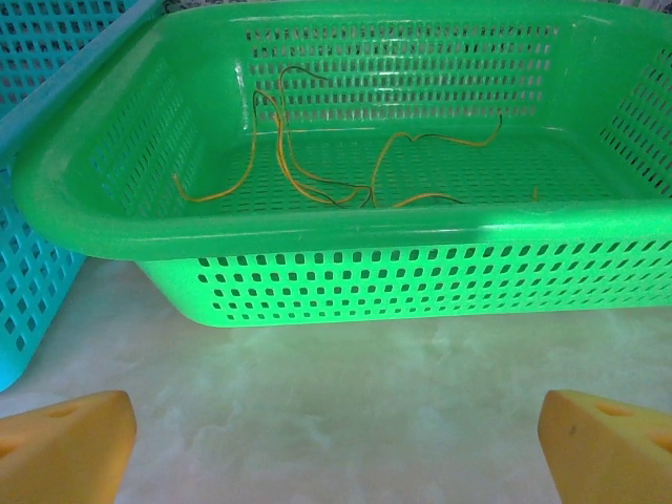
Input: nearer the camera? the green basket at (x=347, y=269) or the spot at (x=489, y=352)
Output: the green basket at (x=347, y=269)
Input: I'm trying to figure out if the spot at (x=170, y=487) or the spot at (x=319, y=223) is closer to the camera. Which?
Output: the spot at (x=319, y=223)
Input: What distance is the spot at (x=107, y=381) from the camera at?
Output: about 19.4 cm
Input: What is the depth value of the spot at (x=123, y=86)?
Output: about 21.3 cm
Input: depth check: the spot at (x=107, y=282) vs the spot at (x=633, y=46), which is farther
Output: the spot at (x=633, y=46)
